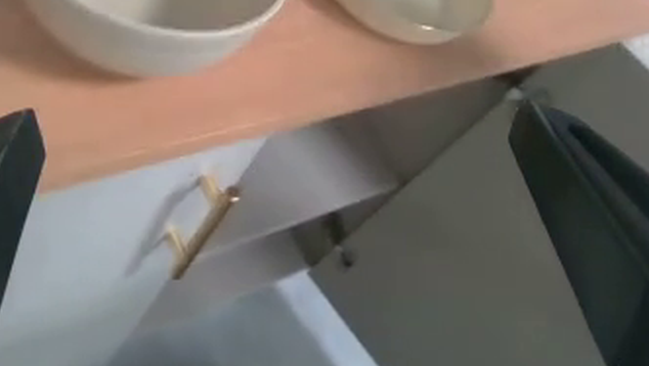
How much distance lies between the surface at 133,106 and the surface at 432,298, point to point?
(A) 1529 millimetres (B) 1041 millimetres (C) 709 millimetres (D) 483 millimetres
C
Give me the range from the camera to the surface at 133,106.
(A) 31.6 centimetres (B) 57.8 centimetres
A
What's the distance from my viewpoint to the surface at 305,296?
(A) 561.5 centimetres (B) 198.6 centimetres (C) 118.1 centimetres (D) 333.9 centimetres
C
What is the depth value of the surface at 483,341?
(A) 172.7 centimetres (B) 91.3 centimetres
B
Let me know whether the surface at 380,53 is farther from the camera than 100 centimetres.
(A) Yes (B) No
B
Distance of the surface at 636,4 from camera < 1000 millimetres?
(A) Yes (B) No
A
